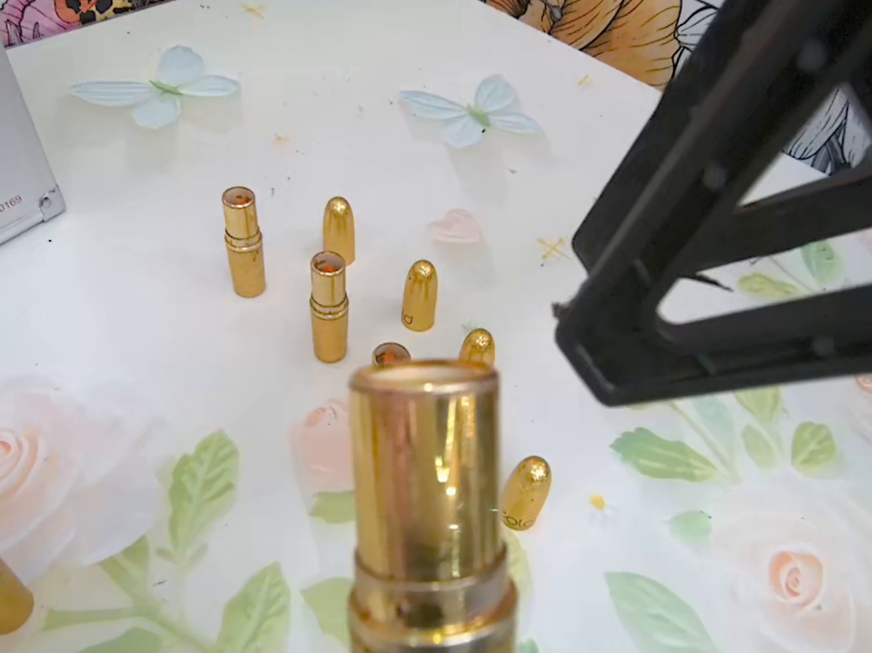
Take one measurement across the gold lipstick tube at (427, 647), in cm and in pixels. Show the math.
Physical size ≈ 1.8 cm
Edge pixels: (352, 648), (514, 647)
Apparent size = sqrt((514 - 352)^2 + (648 - 647)^2) = 162 px
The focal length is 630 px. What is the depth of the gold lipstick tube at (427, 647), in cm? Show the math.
Depth = focal length * physical size / apparent size = 630 * 1.8 / 162 = 7.0 cm
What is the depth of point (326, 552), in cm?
27.7
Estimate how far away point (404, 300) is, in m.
0.36
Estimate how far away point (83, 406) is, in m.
0.31
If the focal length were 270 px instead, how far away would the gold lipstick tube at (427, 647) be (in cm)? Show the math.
Depth = focal length * physical size / apparent size = 270 * 1.8 / 162 = 3.0 cm
